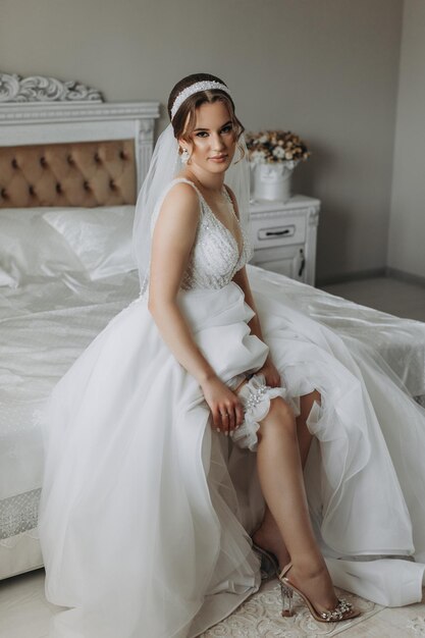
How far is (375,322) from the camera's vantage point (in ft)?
9.96

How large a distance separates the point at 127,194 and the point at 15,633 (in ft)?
9.32

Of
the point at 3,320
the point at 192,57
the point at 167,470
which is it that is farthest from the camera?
the point at 192,57

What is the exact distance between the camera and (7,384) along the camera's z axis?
8.12 feet

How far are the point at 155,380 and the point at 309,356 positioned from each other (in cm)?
47

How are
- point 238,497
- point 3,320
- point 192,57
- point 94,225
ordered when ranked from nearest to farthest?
1. point 238,497
2. point 3,320
3. point 94,225
4. point 192,57

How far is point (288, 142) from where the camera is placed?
471 cm

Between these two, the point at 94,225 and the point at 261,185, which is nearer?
the point at 94,225

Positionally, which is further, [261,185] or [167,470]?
[261,185]

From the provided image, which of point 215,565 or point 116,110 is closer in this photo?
point 215,565

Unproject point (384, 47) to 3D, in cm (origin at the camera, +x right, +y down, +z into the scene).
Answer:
(116, -182, 546)

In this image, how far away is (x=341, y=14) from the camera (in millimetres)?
5172

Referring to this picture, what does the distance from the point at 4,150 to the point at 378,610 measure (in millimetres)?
2938

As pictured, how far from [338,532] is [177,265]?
88 cm

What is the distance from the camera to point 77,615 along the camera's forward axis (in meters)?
2.04

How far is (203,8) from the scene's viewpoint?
4609 millimetres

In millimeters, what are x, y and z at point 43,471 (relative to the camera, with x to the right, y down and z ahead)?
(-473, 426, 2275)

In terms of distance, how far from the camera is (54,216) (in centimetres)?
390

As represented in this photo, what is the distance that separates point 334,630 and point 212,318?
2.87 feet

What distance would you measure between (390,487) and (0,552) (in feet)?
3.56

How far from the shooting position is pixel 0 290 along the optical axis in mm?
3439

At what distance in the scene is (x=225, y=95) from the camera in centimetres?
223

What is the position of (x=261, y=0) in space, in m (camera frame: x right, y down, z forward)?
(0.29, -1.88, 4.80)
